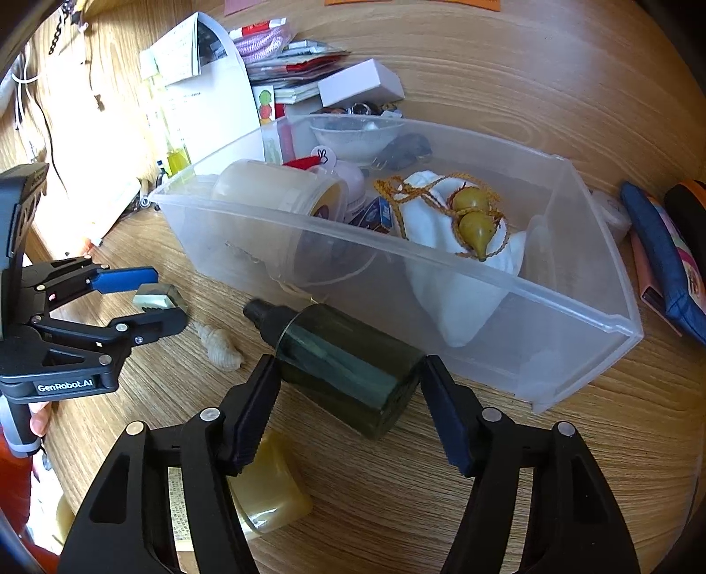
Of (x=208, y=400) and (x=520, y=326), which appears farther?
(x=208, y=400)

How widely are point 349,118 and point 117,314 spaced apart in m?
0.257

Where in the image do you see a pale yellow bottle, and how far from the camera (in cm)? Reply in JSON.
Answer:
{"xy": [269, 481], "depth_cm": 7.8}

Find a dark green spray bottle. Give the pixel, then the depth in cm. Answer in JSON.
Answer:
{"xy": [339, 353], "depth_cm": 9.7}

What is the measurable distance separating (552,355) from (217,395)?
0.155 metres

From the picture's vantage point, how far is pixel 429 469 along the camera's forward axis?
0.318 ft

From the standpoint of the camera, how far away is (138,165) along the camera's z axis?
29.7 centimetres

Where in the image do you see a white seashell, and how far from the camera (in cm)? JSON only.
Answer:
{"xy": [220, 347], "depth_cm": 13.0}

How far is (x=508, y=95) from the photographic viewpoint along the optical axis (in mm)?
201

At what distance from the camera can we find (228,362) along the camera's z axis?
0.426 ft

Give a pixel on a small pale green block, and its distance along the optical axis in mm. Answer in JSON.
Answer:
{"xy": [159, 297], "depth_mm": 137}

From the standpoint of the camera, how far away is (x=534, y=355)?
0.084m

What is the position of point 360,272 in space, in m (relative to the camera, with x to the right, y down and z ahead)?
(0.004, -0.007, 0.097)

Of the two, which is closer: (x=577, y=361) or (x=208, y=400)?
(x=577, y=361)

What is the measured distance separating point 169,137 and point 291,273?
1.028 feet

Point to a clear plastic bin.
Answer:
(485,282)

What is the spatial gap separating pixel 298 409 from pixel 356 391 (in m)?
0.045

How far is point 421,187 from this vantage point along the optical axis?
0.140 meters

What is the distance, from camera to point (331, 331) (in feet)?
0.341

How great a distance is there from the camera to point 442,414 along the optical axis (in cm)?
8.4

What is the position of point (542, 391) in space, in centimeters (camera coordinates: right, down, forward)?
(9.0, 4.6, 9.7)

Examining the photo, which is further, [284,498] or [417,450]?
[417,450]
